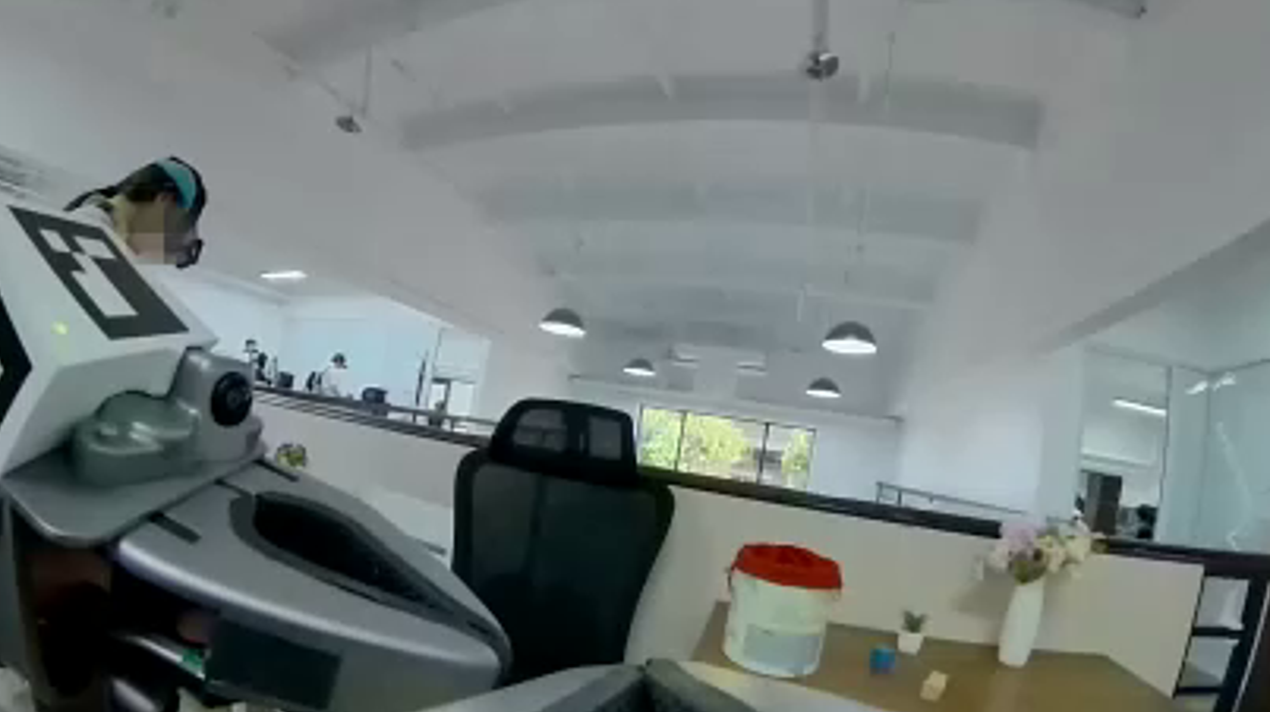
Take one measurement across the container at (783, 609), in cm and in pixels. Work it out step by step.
Real size ≈ 17.0 cm
Opposite edges: (730, 602), (830, 619)
Size in pixels = √((830 − 730)² + (619 − 602)²) = 101 px
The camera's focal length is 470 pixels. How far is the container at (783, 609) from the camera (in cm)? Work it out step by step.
Distance from the camera = focal length × real size ÷ size in pixels = 470 × 17.0 ÷ 101 = 79.1 cm
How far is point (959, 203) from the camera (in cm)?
352.6
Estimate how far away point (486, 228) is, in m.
5.13
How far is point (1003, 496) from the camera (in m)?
3.41
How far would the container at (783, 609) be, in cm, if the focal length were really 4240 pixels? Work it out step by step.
Distance from the camera = focal length × real size ÷ size in pixels = 4240 × 17.0 ÷ 101 = 713.7 cm
